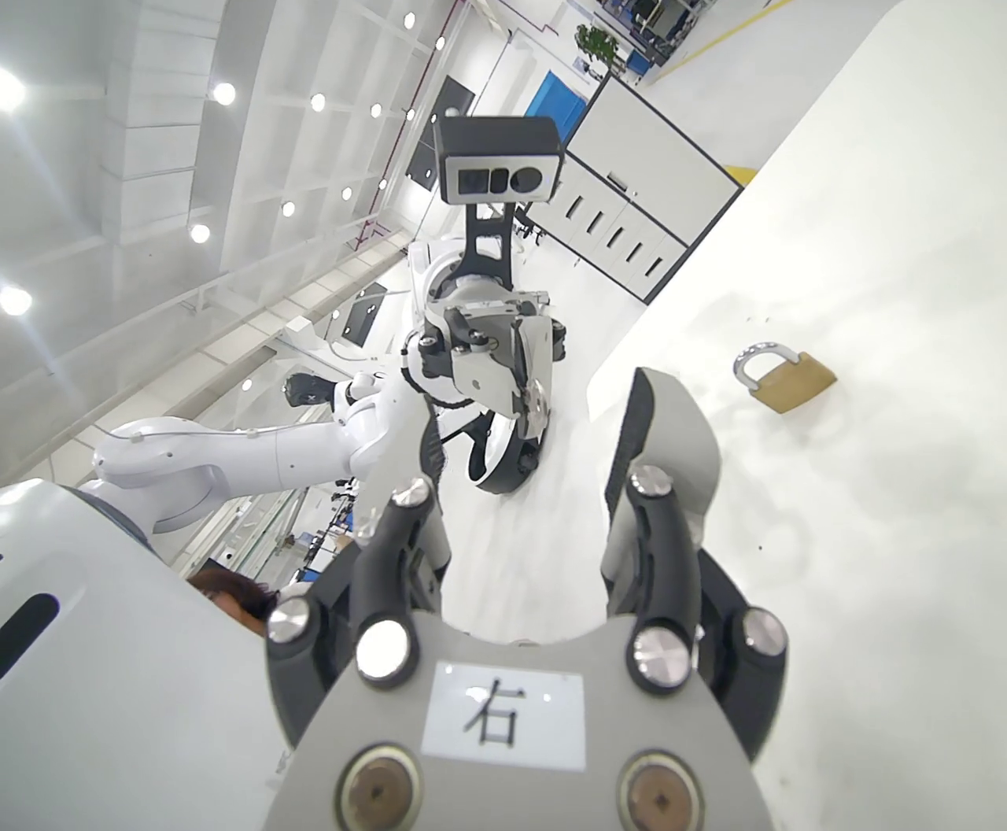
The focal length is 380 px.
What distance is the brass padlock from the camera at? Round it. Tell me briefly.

It's 25 cm away.

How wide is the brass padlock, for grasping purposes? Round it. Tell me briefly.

Approximately 4 cm.

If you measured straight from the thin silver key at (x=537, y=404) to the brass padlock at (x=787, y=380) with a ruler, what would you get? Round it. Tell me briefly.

~19 cm

